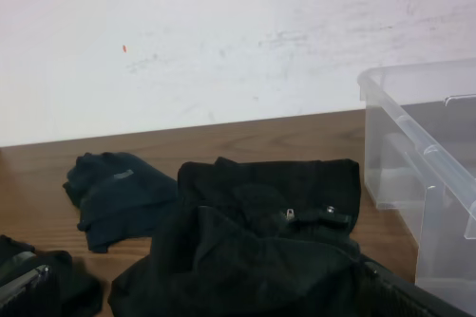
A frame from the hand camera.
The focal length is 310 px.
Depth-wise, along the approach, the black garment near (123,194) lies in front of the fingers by 26.9 cm.
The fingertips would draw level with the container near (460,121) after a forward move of 27.3 cm.
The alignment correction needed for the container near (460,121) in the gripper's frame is 30.2 cm to the right and 3.2 cm down.
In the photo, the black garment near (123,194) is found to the left of the gripper.
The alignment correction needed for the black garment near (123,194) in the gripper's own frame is 9.8 cm to the left and 12.6 cm down.
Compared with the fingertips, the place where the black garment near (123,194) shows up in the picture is higher.
